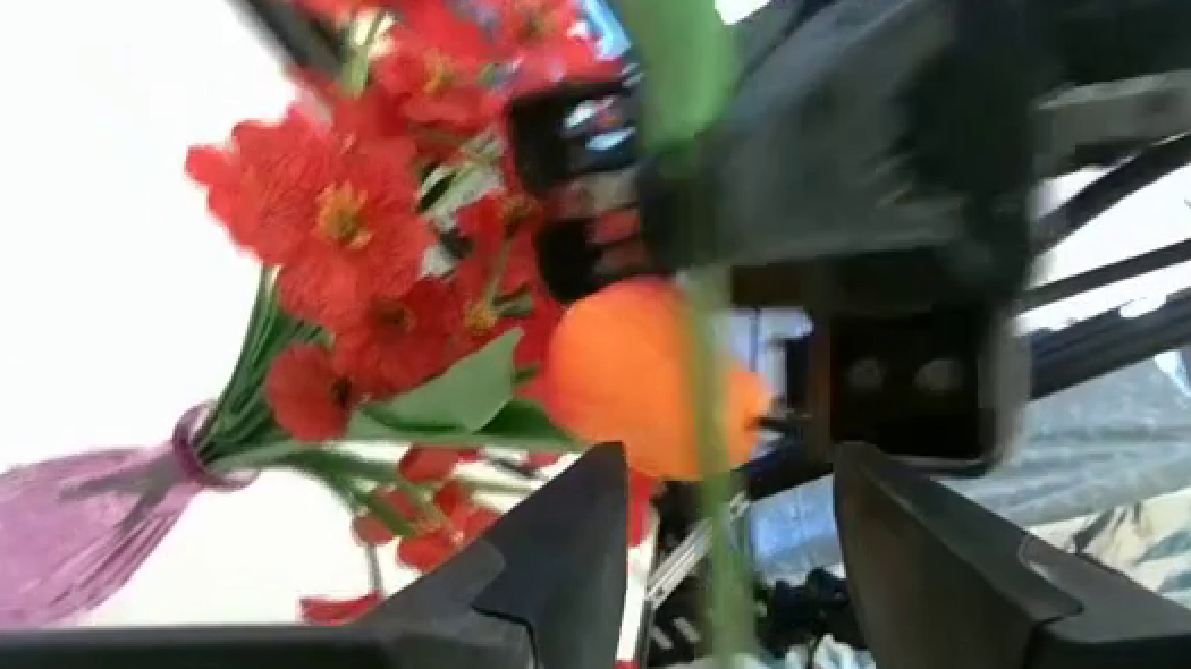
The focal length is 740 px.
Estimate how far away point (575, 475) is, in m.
0.093
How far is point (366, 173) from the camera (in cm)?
17.5
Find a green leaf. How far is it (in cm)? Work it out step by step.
Position in the image: (463, 397)
Endpoints: (435, 379), (462, 432)
Size in the image = √((462 − 435)² + (432 − 379)²) = 59 px
Real size ≈ 1.5 cm
Depth = focal length × real size / size in the image = 740 × 1.5 / 59 = 18.8 cm
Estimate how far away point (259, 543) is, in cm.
41.5
